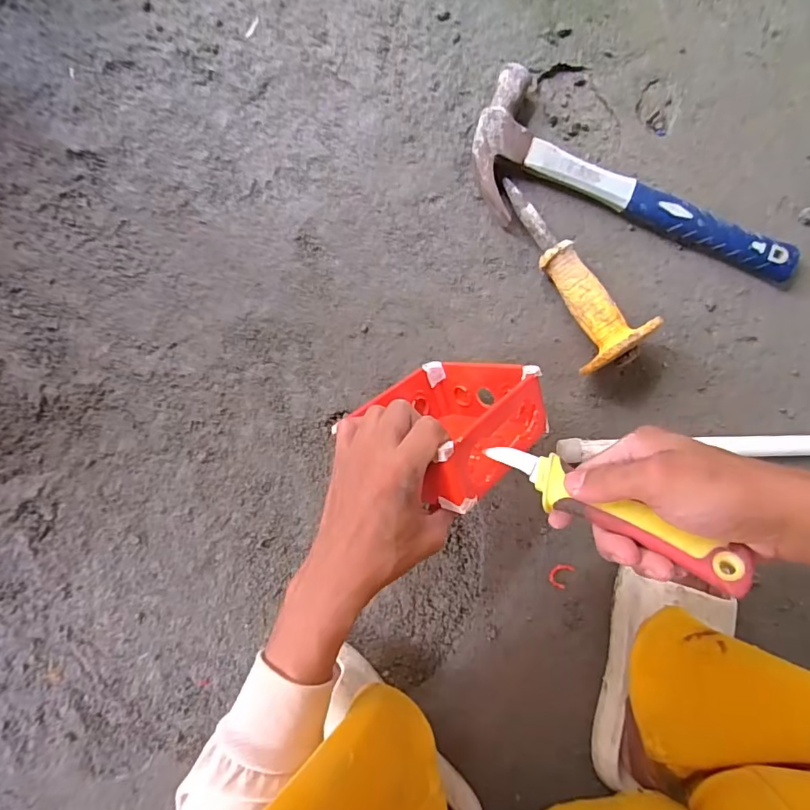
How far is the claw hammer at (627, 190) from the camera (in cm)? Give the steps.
Edge pixels: (496, 85), (791, 280)
Physical size across the line of sight ≈ 33.8 cm
Size in pixels = √((791 - 496)² + (280 - 85)²) = 354 px
Focal length ≈ 510 px
Depth = focal length × physical size / size in pixels = 510 × 33.8 / 354 = 48.7 cm
